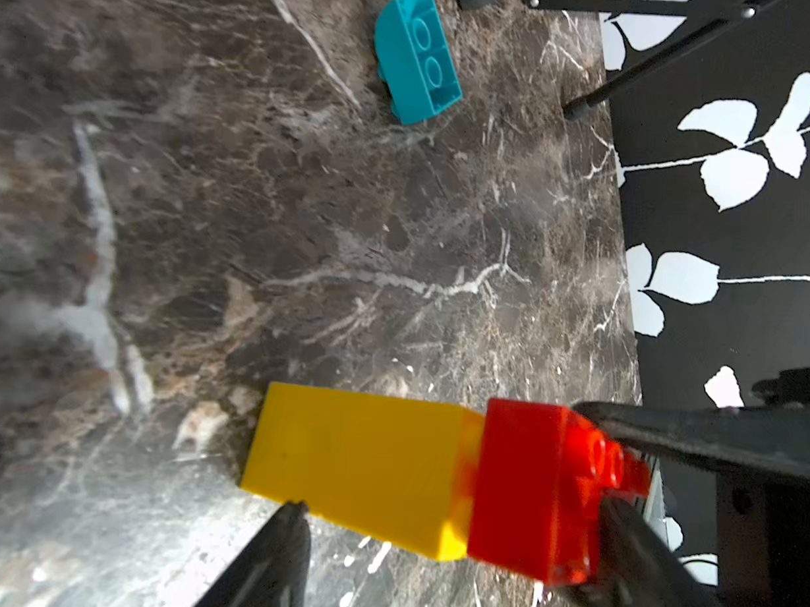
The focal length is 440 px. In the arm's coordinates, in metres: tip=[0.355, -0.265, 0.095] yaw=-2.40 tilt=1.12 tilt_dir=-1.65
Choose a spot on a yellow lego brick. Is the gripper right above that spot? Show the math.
Yellow lego brick: at (366, 455)
Where the gripper would land: (400, 507)
Gap right in the picture: about 0.004 m
Gap up in the picture: about 0.009 m
Picture right, in the arm's axes = (cos(yaw), sin(yaw)) = (cos(-2.40), sin(-2.40)) = (-0.737, -0.675)
Picture up, in the arm's axes = (-sin(yaw), cos(yaw)) = (0.675, -0.737)
Move = gap right * picture right + gap up * picture up = 0.004 * (-0.737, -0.675) + 0.009 * (0.675, -0.737) = (0.003, -0.009) m
Target = tip + move = (0.355, -0.265) + (0.003, -0.009) = (0.358, -0.274) m
Length of the move = sqrt(0.003^2 + (-0.009)^2) = 0.009 m
Lined up (within 0.02 m)? 0.009 < 0.02, so yes
